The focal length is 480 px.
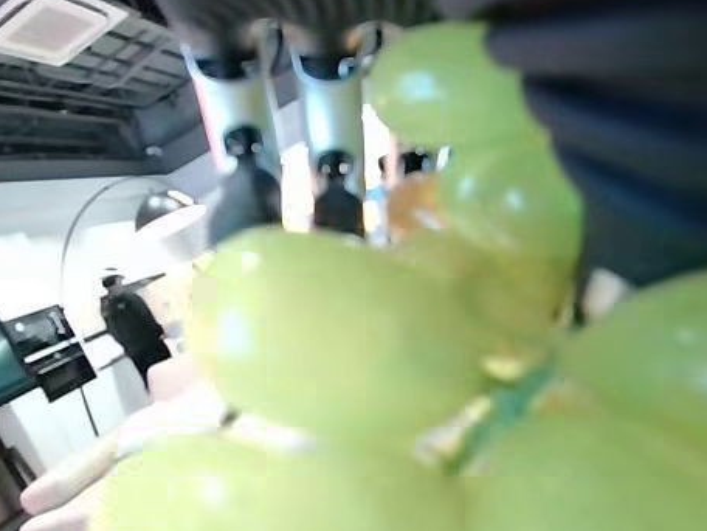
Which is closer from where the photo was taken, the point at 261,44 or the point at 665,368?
the point at 665,368

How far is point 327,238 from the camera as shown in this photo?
0.209ft

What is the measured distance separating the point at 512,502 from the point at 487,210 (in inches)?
1.39

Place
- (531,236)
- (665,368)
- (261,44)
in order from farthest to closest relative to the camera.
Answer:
(261,44) → (531,236) → (665,368)

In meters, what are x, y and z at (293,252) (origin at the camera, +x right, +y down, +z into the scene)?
(-0.008, -0.002, 0.063)

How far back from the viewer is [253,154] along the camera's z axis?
13.3 cm

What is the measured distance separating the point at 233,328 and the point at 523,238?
1.52 inches

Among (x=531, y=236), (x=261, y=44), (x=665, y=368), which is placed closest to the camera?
(x=665, y=368)

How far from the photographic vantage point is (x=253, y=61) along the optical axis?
10.1cm

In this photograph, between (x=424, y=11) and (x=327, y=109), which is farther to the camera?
(x=327, y=109)

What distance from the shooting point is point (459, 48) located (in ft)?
0.188

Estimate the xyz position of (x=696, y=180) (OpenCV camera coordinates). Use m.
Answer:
(0.029, -0.007, 0.039)

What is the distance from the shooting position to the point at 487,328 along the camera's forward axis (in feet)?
0.196

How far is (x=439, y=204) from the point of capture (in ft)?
0.236

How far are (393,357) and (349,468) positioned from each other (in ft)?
0.044

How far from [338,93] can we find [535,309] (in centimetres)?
7.0

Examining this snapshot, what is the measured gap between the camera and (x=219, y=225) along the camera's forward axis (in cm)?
11.9

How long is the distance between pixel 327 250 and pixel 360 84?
2.30 inches

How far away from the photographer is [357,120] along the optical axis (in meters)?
0.118

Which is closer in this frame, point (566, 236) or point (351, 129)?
point (566, 236)

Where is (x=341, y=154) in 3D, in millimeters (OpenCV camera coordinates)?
(-3, -29, 128)

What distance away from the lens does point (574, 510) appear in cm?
3.8

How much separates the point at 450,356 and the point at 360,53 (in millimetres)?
73
